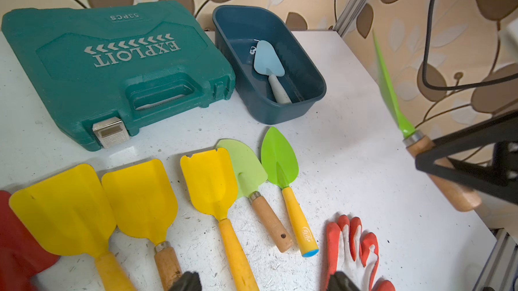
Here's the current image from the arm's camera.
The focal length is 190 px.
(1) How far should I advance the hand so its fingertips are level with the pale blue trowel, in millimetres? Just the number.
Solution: 431
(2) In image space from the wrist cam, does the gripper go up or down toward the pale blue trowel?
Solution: up
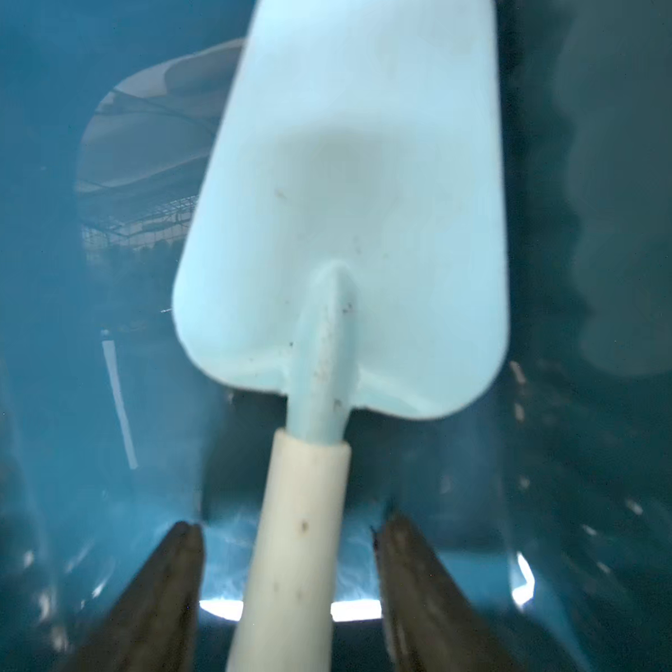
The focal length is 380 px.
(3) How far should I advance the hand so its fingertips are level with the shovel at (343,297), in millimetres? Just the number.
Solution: 15
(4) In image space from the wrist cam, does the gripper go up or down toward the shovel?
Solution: up
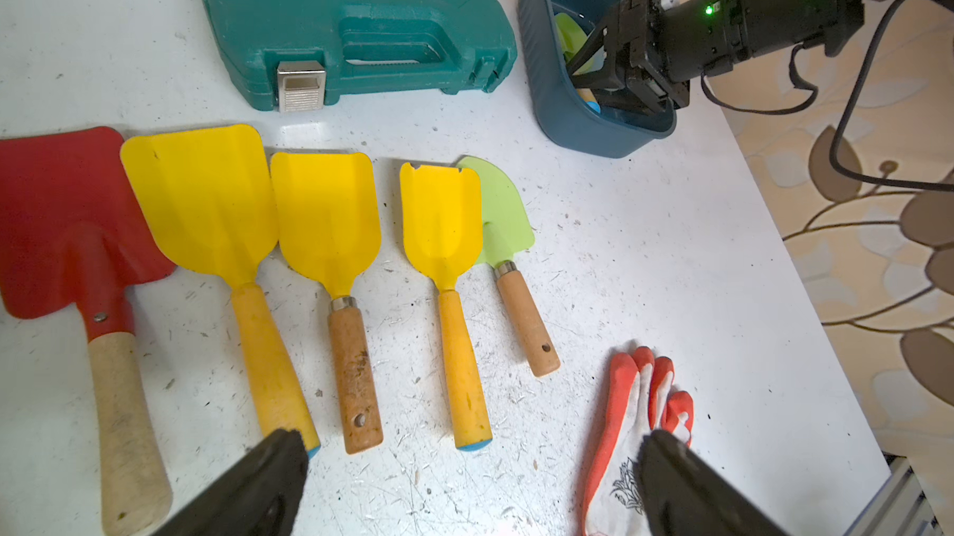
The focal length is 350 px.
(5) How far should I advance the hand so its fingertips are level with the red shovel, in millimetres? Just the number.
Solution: 123
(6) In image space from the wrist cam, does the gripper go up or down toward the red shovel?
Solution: up
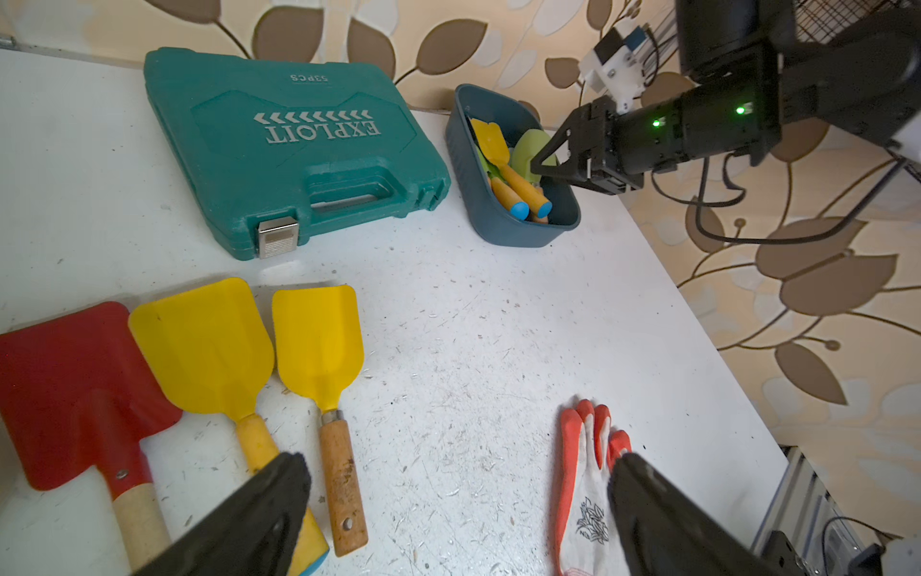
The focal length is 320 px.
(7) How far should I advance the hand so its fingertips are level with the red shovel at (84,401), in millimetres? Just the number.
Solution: 88
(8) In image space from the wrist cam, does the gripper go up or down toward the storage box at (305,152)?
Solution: up
